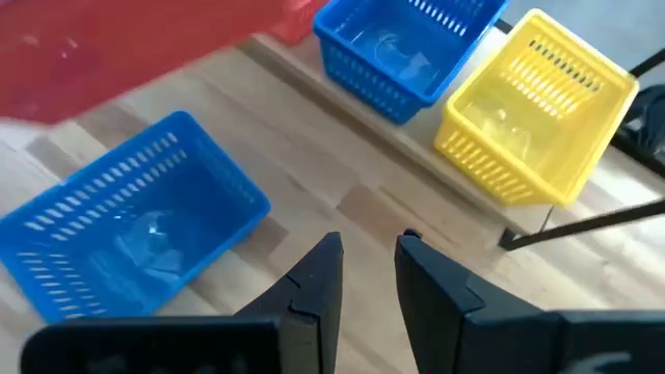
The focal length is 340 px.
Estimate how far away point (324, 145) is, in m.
0.342
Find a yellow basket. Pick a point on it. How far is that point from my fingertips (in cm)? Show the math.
Where the fingertips would meet: at (371, 245), depth ≈ 10.9 cm
Yellow basket: at (534, 112), depth ≈ 34.5 cm
Forward = object depth − fingertip depth = 34.5 − 10.9 = 23.6 cm
Right of the fingertips ≈ 19.1 cm
Down from the fingertips ≈ -9.6 cm
Distance = √(forward² + right² + down²) = √(23.6² + 19.1² + (-9.6)²) = 31.8 cm
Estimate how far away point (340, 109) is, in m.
0.360
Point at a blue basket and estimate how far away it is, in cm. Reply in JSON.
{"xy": [107, 243], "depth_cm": 27.6}
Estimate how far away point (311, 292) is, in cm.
6.6
